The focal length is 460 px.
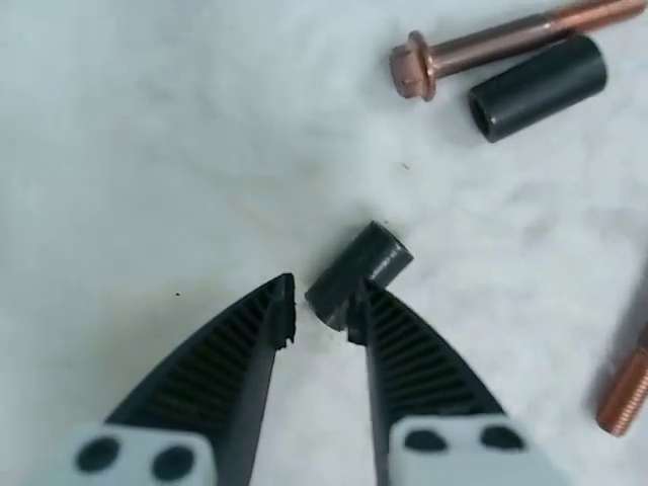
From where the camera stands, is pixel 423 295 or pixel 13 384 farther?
pixel 13 384

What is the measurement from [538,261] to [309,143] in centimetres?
8.0

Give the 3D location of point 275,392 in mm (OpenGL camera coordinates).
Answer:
(-19, -49, -152)

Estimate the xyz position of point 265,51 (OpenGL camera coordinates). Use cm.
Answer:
(-2.2, 6.2, -14.9)

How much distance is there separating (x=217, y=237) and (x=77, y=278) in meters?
0.054

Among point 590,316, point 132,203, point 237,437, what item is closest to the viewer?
point 237,437

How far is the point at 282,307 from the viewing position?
4.74 inches

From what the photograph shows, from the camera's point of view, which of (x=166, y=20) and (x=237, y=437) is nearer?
(x=237, y=437)

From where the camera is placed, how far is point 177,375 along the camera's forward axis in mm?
95

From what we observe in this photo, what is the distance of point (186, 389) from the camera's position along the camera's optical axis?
9.2 centimetres

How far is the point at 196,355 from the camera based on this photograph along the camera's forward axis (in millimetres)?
101

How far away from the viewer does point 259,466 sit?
0.154m

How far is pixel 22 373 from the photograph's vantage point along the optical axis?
167mm

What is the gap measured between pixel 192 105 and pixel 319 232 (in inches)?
2.38

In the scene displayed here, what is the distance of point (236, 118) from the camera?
5.95 inches

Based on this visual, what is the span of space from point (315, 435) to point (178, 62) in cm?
13.2

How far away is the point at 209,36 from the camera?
152 mm

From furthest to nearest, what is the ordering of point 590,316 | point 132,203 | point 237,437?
point 132,203 → point 590,316 → point 237,437

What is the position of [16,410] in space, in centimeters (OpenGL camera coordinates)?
(-11.8, -6.2, -16.9)

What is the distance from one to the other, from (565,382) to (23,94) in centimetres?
20.6

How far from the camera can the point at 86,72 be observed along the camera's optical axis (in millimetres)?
159

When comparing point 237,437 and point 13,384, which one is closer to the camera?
point 237,437

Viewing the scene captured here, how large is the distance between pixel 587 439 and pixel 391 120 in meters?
0.113
